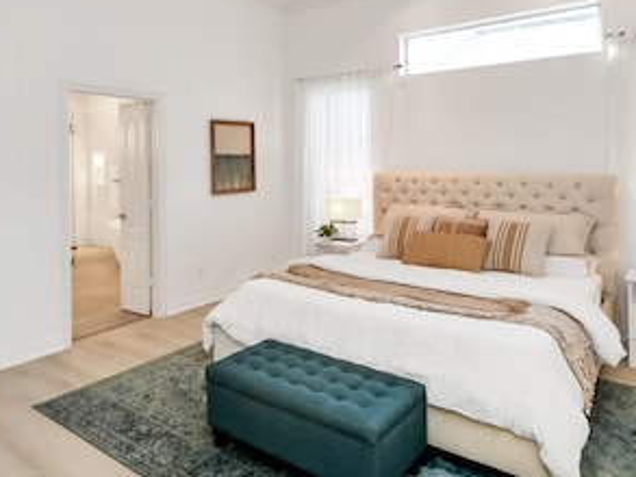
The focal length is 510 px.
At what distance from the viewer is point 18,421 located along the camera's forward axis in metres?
3.21

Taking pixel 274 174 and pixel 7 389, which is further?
pixel 274 174

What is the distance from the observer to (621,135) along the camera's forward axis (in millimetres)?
3909

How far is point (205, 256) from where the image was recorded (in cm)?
545

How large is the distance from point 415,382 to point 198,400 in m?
1.51

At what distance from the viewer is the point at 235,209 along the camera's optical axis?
225 inches

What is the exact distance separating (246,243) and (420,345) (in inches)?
138

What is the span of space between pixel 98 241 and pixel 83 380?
5.73 m

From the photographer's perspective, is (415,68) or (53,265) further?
(415,68)

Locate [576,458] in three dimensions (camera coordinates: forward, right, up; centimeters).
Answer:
(235, 110, -90)

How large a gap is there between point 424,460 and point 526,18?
371cm

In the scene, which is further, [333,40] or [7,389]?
[333,40]

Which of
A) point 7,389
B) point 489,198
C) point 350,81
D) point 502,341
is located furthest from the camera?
point 350,81

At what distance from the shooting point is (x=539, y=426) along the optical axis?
2.31 meters

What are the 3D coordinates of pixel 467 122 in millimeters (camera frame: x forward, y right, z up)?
(4684, 1411, 1124)

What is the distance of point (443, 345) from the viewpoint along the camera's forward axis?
2.62 m

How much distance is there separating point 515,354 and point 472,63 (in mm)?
3196

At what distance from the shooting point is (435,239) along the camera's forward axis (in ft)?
13.1

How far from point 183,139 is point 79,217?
16.2ft

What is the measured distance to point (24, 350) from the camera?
4.06 meters

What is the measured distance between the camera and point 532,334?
254cm

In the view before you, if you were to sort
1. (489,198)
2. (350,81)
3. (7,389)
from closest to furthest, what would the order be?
(7,389) → (489,198) → (350,81)

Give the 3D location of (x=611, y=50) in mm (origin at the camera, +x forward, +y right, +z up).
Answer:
(3861, 2335, 1514)
